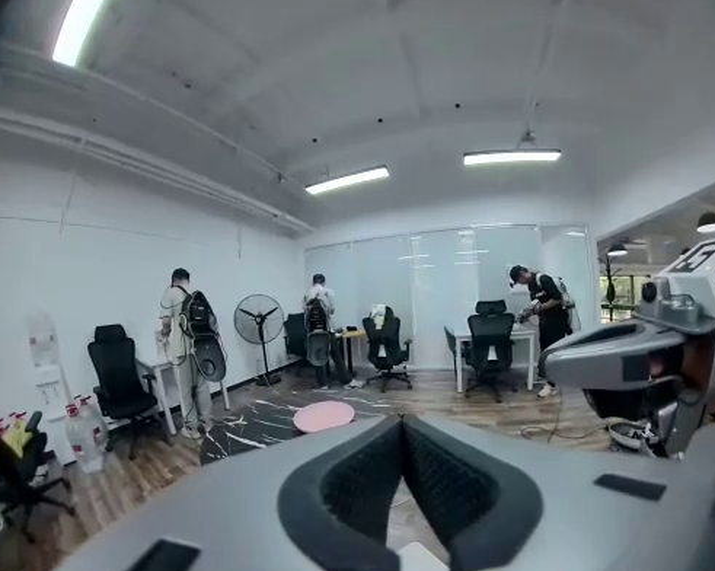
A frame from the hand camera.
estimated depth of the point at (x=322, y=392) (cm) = 111
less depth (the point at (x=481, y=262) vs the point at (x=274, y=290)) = point at (x=481, y=262)
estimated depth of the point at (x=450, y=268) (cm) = 326
